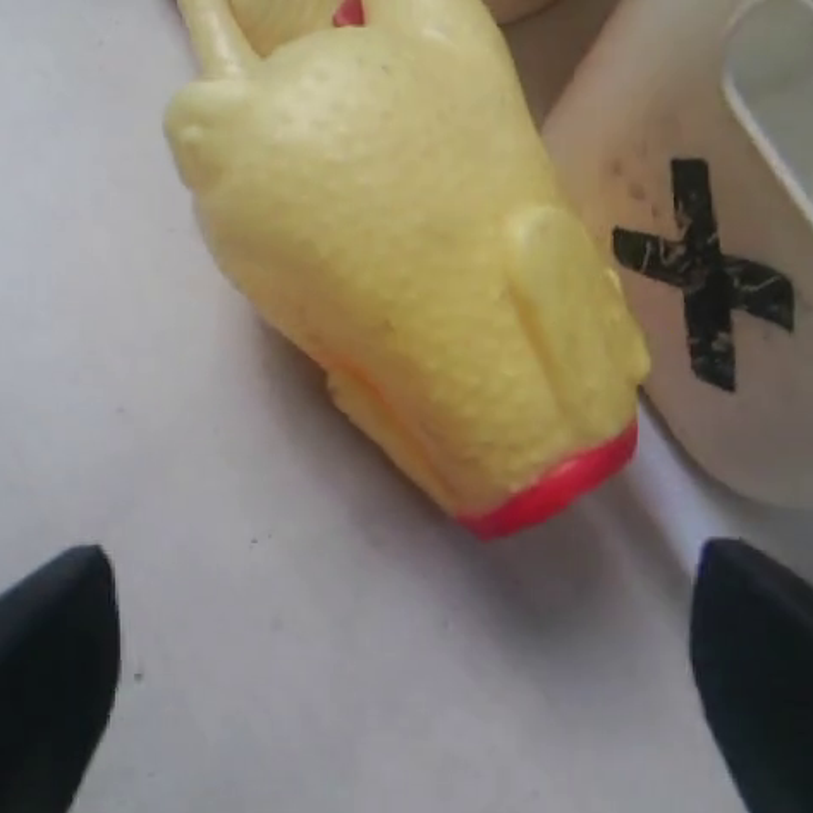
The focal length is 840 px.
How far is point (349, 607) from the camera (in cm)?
21.9
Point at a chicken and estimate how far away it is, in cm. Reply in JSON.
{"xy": [365, 167], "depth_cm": 17.0}
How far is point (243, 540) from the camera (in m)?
0.216
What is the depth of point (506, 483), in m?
0.183
